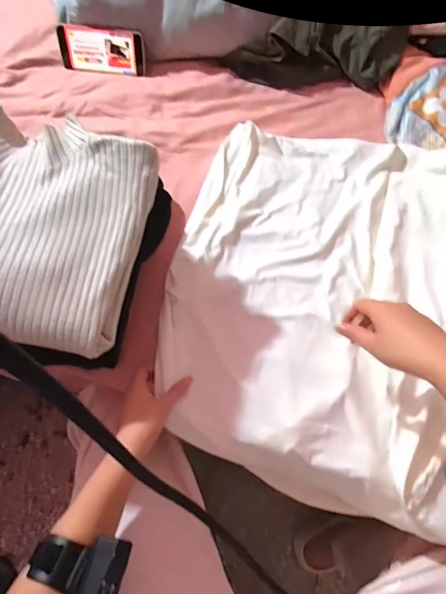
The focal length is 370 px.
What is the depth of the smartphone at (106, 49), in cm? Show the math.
Opposite edges: (58, 45), (144, 54)
Actual span across the view ≈ 17.4 cm
Apparent span = sqrt((144 - 58)^2 + (54 - 45)^2) = 86 px
Distance = focal length * actual span / apparent span = 370 * 17.4 / 86 = 74.9 cm
